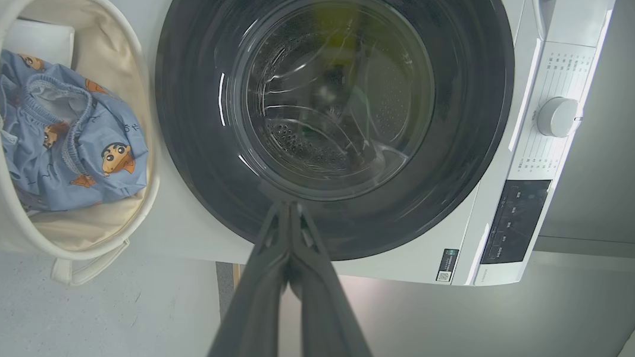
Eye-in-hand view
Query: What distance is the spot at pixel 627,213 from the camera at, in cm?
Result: 130.6
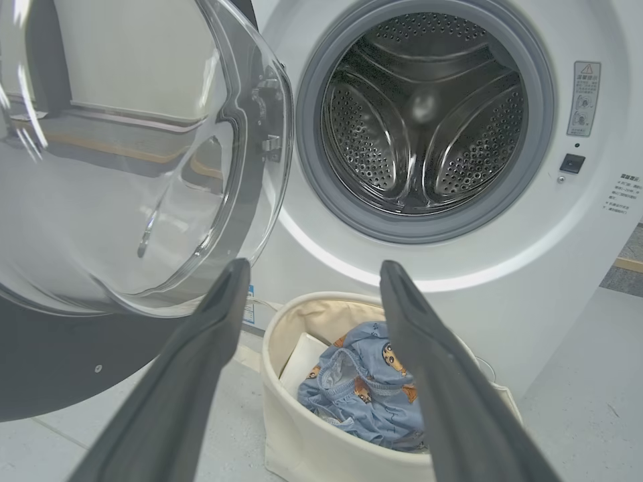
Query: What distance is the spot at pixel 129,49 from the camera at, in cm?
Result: 22.2
